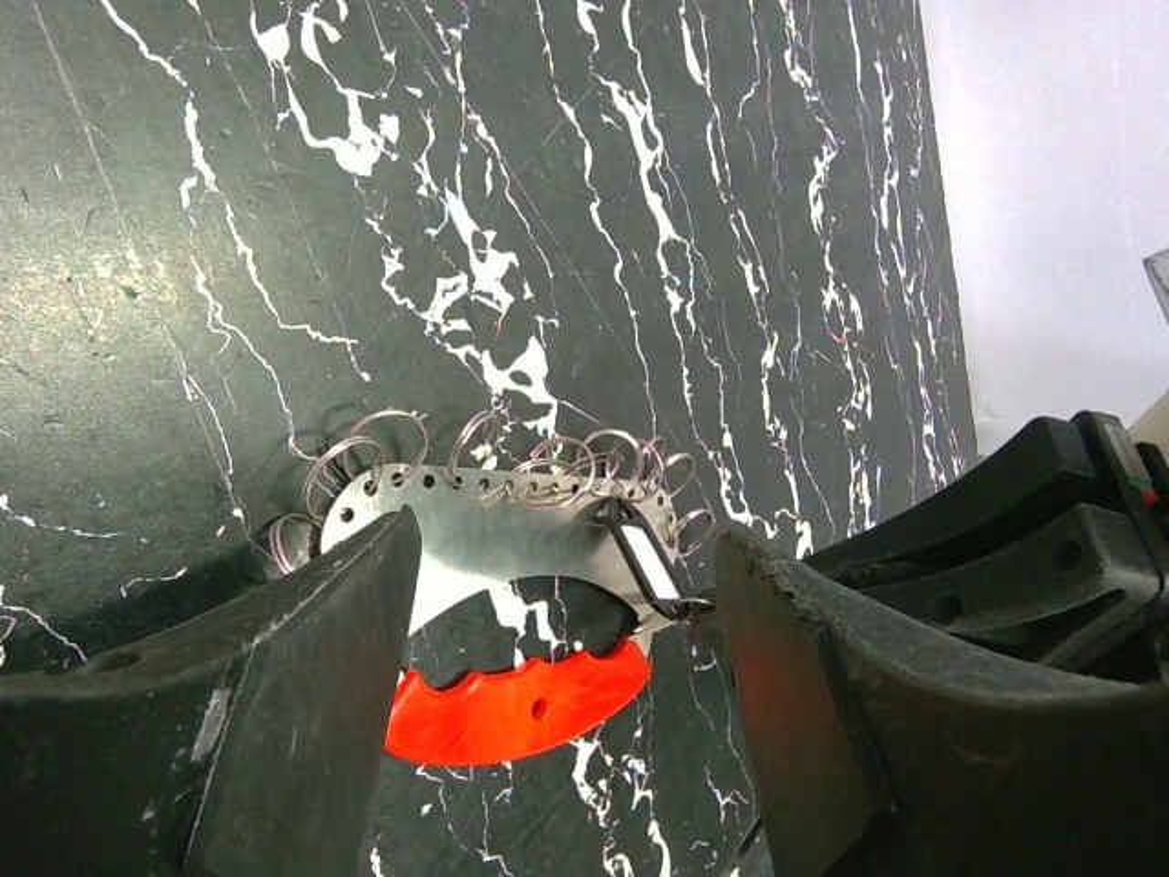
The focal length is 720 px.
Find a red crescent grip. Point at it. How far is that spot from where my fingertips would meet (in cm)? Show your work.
Where the fingertips would meet: at (562, 534), depth ≈ 14.9 cm
Red crescent grip: at (514, 713), depth ≈ 22.0 cm
Forward = object depth - fingertip depth = 22.0 - 14.9 = 7.1 cm
Right of the fingertips ≈ -1.6 cm
Down from the fingertips ≈ 6.4 cm
Straight-line distance = √(forward² + right² + down²) = √(7.1² + (-1.6)² + 6.4²) = 9.7 cm
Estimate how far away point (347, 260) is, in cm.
18.6
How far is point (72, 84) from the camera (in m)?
0.142
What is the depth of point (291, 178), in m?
0.175
